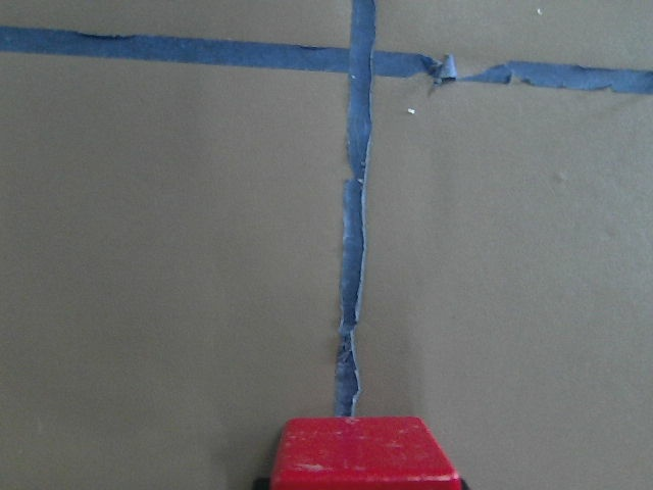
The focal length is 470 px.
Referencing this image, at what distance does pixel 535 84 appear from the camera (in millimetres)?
191

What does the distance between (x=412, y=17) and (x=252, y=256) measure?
0.114 metres

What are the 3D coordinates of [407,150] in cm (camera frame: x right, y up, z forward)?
(3.2, 3.8, 18.6)

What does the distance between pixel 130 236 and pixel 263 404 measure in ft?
0.263

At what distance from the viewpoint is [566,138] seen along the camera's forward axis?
0.190 m

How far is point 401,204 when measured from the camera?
0.184 metres

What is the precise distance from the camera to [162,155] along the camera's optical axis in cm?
18.0

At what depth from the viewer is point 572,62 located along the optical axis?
0.192 m

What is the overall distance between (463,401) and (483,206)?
7.5 cm

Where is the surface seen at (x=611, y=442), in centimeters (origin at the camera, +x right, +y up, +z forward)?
(11.0, -7.5, 18.2)

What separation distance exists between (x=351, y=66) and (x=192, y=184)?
3.04 inches

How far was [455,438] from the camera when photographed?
17.9 centimetres

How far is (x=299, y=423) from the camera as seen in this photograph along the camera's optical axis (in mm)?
165

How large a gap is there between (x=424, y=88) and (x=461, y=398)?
4.77 inches

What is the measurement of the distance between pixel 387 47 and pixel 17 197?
152mm

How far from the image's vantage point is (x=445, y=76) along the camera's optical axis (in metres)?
0.188

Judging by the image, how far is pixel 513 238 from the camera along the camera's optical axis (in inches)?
7.30

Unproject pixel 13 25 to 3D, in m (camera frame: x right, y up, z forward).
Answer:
(-0.121, 0.086, 0.181)
